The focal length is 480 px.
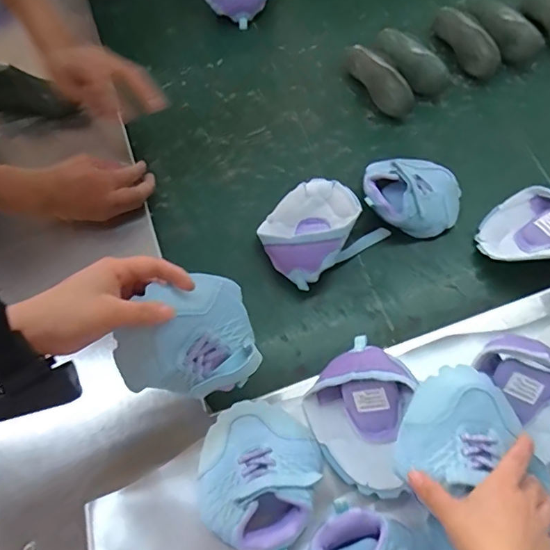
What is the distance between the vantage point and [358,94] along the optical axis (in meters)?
0.767

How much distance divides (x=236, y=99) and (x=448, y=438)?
577 millimetres

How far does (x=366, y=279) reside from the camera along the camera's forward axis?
64.3 cm

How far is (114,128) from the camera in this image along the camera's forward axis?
72.3 cm

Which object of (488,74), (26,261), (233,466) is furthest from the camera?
(488,74)

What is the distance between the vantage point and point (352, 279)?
0.643 metres

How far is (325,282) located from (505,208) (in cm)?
27.7

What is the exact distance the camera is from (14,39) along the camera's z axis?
82.9cm

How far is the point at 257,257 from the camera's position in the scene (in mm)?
665

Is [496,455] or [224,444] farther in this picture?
[224,444]

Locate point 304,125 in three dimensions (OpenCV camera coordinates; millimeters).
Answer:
(46, -231, 744)

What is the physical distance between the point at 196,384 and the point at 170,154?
0.403 metres

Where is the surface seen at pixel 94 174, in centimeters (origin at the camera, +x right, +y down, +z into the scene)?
(-22.6, -12.6, 60.4)

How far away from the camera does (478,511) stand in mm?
377

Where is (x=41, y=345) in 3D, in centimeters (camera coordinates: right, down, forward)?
(-17.9, 5.4, 37.2)

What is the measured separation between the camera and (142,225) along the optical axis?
0.664 m

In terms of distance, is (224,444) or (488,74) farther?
(488,74)

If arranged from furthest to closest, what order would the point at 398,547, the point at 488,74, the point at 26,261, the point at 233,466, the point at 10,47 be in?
the point at 10,47, the point at 488,74, the point at 26,261, the point at 233,466, the point at 398,547

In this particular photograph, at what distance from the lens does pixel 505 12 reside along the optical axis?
0.760 meters

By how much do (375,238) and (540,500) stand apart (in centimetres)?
35.4

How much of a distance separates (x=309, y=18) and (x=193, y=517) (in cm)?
78.5

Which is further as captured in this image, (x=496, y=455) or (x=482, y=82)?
(x=482, y=82)

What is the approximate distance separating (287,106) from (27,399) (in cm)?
55.9
